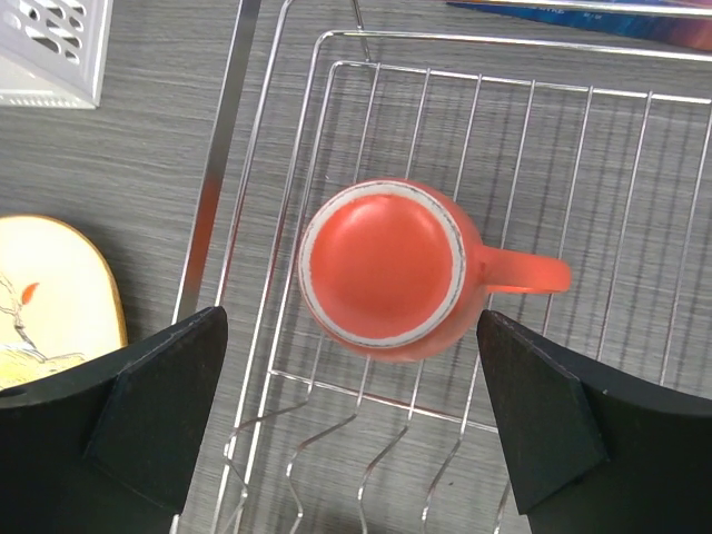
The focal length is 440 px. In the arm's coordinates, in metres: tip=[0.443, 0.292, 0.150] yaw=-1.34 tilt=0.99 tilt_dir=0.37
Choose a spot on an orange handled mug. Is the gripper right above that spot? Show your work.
Orange handled mug: pixel (398, 273)
Spot straight below the gripper: (349, 319)
Error right in the picture ~ 0.017 m
Error up in the picture ~ 0.016 m
Picture right, in the arm's axes = (cos(yaw), sin(yaw)) = (cos(-1.34), sin(-1.34)) = (0.229, -0.973)
Picture up, in the arm's axes = (-sin(yaw), cos(yaw)) = (0.973, 0.229)
Move = error right * picture right + error up * picture up = 0.017 * (0.229, -0.973) + 0.016 * (0.973, 0.229) = (0.019, -0.013) m
New position = tip + move = (0.443, 0.292) + (0.019, -0.013) = (0.462, 0.279) m
Length of the move = sqrt(0.019**2 + (-0.013)**2) = 0.023 m
Lined up (within 0.02 m)? 0.023 >= 0.02, so no
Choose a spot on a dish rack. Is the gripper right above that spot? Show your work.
Dish rack: pixel (582, 172)
Spot straight below the gripper: (349, 319)
Error right in the picture ~ 0.110 m
Error up in the picture ~ 0.084 m
Picture right, in the arm's axes = (cos(yaw), sin(yaw)) = (cos(-1.34), sin(-1.34)) = (0.229, -0.973)
Picture up, in the arm's axes = (-sin(yaw), cos(yaw)) = (0.973, 0.229)
Move = error right * picture right + error up * picture up = 0.110 * (0.229, -0.973) + 0.084 * (0.973, 0.229) = (0.107, -0.088) m
New position = tip + move = (0.443, 0.292) + (0.107, -0.088) = (0.550, 0.204) m
Length of the move = sqrt(0.107**2 + (-0.088)**2) = 0.139 m
Lined up (within 0.02 m)? 0.139 >= 0.02, so no
